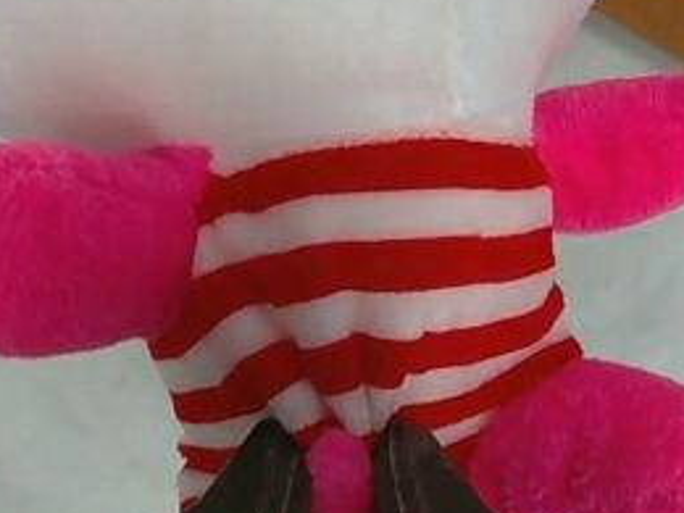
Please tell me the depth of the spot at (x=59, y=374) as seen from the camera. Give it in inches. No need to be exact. I'd estimate 13 in.
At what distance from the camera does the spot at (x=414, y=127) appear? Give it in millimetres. Somewhere near 130 mm.
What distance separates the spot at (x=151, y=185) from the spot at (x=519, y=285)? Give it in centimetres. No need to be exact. 5 cm or so.
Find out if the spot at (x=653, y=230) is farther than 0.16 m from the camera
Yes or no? Yes
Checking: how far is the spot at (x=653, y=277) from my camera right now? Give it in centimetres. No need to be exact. 38 cm from the camera.
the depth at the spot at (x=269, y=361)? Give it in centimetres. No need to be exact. I'd estimate 13 cm.
